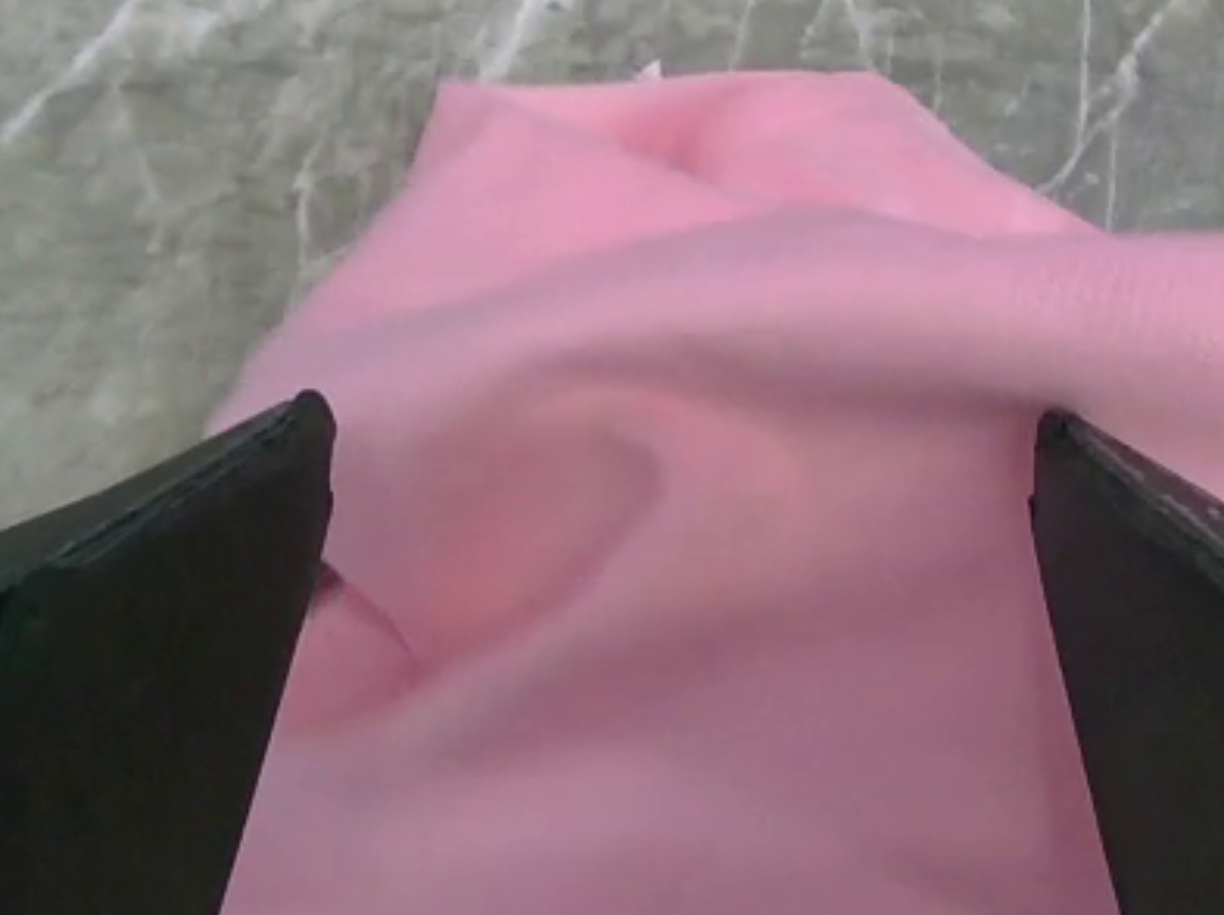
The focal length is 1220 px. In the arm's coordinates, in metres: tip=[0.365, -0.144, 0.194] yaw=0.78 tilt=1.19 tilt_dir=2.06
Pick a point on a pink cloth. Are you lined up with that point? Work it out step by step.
Pink cloth: pixel (749, 468)
Spot straight below the gripper: (278, 494)
Gap right in the picture ~ 0.013 m
Gap up in the picture ~ -0.003 m
Picture right, in the arm's axes = (cos(yaw), sin(yaw)) = (cos(0.78), sin(0.78)) = (0.711, 0.703)
Picture up, in the arm's axes = (-sin(yaw), cos(yaw)) = (-0.703, 0.711)
Move = gap right * picture right + gap up * picture up = 0.013 * (0.711, 0.703) + (-0.003) * (-0.703, 0.711) = (0.011, 0.007) m
Target = tip + move = (0.365, -0.144) + (0.011, 0.007) = (0.376, -0.137) m
Distance to move = sqrt(0.011**2 + 0.007**2) = 0.013 m
Lined up (within 0.02 m)? 0.013 < 0.02, so yes
